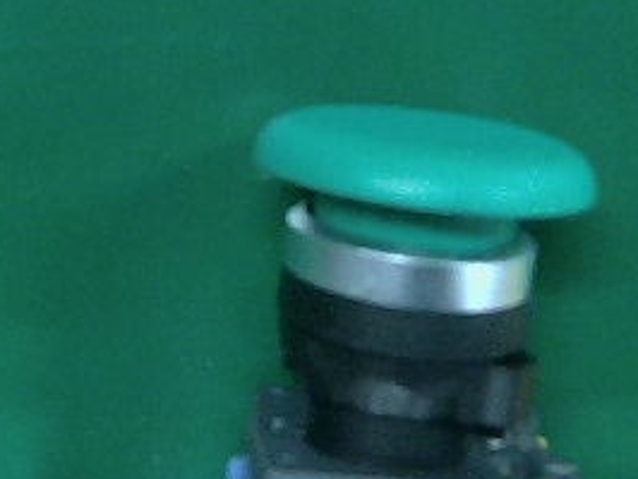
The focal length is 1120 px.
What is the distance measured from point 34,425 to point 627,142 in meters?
0.08

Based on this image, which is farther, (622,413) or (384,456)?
(622,413)

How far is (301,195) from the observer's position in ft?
0.46

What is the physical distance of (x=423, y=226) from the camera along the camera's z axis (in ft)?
0.42

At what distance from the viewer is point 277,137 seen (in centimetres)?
13.6

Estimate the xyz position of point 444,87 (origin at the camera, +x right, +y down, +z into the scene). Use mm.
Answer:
(16, -19, 141)

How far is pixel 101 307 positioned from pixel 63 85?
2.9cm

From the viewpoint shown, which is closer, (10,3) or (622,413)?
(10,3)

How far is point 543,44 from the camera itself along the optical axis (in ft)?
0.47

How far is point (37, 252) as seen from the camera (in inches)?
5.45

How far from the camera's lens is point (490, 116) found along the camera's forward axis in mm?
143

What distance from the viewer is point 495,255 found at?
128 millimetres

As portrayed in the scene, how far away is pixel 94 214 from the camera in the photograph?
0.14 metres

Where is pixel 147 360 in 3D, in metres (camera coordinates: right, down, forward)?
(-0.022, 0.016, 0.143)

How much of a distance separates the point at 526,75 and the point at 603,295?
0.100 ft

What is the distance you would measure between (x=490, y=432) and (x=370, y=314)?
0.063ft

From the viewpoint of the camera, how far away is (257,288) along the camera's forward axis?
143 millimetres

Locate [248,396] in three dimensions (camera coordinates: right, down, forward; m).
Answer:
(-0.009, 0.020, 0.146)

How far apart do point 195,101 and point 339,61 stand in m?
0.02

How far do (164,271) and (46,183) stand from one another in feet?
0.06
